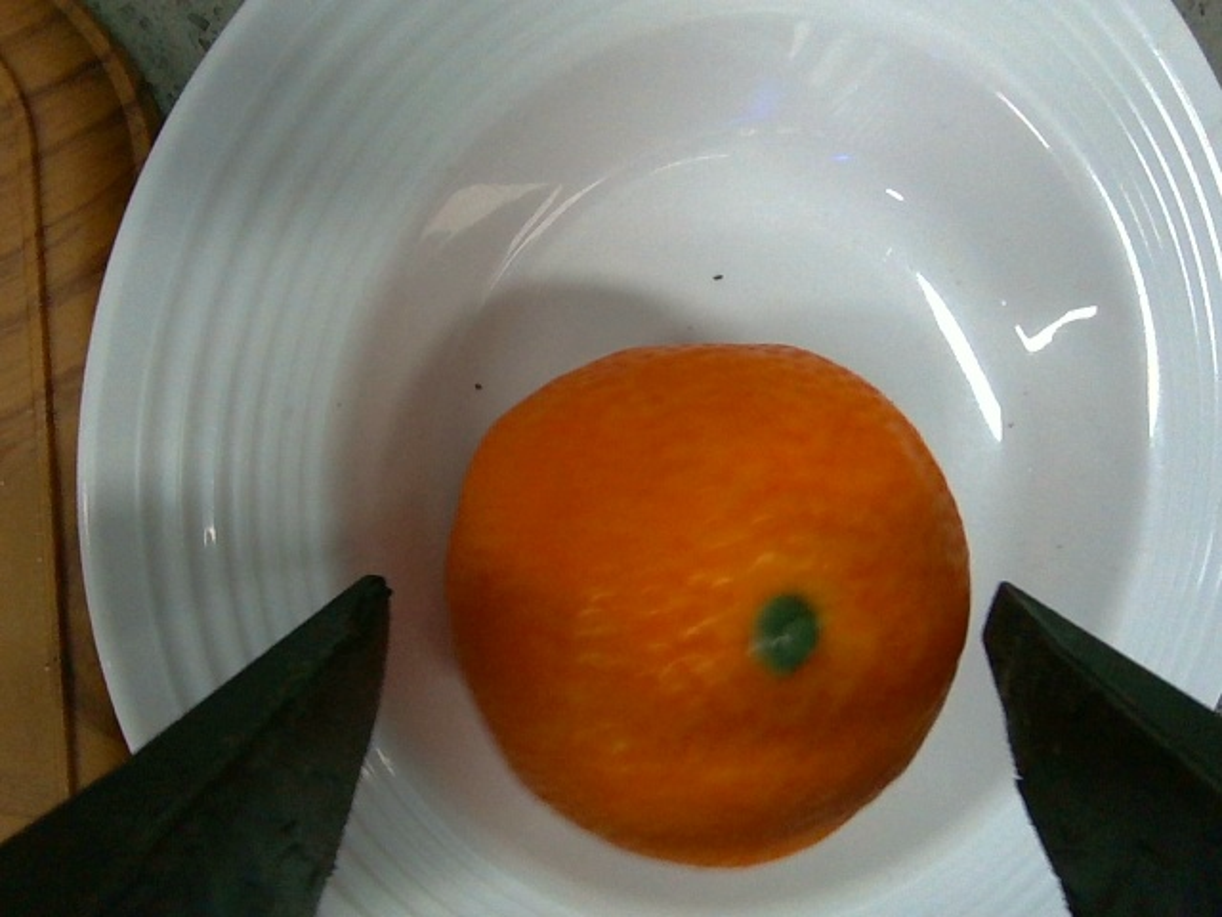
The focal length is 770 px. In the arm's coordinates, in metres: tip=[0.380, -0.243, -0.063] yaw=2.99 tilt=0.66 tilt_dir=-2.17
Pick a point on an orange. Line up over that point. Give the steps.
Orange: at (707, 568)
Going straight down, the gripper lands at: (687, 608)
Gap right in the picture ~ -0.006 m (measured in the arm's xy plane; from this camera angle, the point appears right of the landing spot)
Gap up in the picture ~ 0.006 m
Picture right, in the arm's axes = (cos(yaw), sin(yaw)) = (cos(2.99), sin(2.99)) = (-0.989, 0.151)
Picture up, in the arm's axes = (-sin(yaw), cos(yaw)) = (-0.151, -0.989)
Move = gap right * picture right + gap up * picture up = -0.006 * (-0.989, 0.151) + 0.006 * (-0.151, -0.989) = (0.005, -0.007) m
Goal = tip + move = (0.380, -0.243) + (0.005, -0.007) = (0.385, -0.250) m
Length of the move = sqrt(0.005**2 + (-0.007)**2) = 0.009 m
Lined up before moving (within 0.02 m)? 0.009 < 0.02, so yes
